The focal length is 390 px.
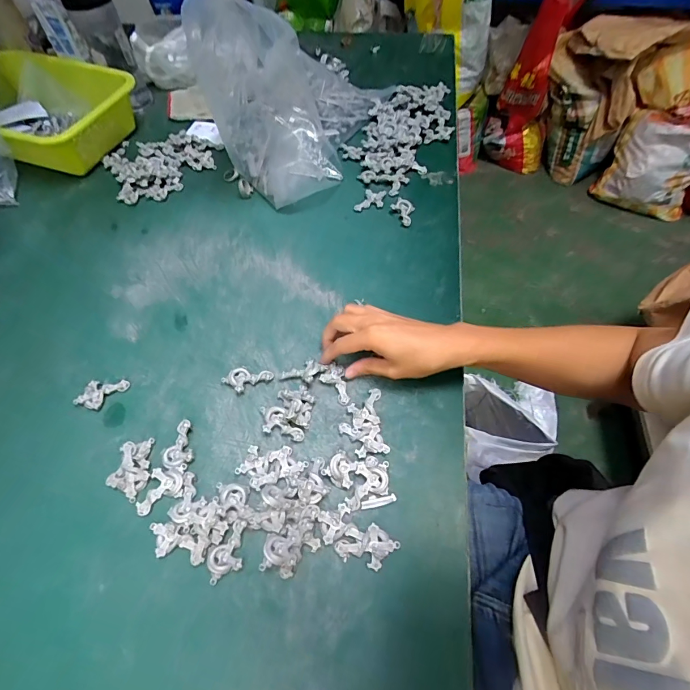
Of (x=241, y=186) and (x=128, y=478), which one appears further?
(x=241, y=186)

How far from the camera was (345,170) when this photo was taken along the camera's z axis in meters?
0.58

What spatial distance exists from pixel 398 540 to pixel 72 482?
0.30 meters

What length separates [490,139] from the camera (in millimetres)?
1781

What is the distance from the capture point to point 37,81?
675 millimetres

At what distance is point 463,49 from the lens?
1533 mm

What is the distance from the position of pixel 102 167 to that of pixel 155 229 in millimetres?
178

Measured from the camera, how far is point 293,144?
0.58 meters

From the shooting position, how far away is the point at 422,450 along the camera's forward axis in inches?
14.19

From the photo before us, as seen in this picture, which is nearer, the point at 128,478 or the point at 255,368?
the point at 128,478

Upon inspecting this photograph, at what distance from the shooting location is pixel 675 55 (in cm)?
142.0

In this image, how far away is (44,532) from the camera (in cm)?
33.3

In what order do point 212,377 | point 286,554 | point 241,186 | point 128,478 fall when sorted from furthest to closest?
point 241,186
point 212,377
point 128,478
point 286,554

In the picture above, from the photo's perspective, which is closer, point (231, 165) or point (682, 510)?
point (682, 510)

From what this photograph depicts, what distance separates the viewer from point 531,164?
1807 mm

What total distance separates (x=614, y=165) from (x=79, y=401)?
2.00m

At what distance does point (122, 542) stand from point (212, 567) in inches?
3.35

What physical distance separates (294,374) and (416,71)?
2.469 feet

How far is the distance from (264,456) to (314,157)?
1.447 feet

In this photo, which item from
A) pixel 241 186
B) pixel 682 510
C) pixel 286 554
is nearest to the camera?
pixel 682 510

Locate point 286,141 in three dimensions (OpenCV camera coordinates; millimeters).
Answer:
(-85, -297, 576)

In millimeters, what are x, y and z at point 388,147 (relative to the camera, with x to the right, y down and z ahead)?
(66, -294, 584)

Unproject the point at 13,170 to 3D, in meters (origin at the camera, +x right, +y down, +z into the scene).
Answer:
(-0.482, -0.254, 0.579)
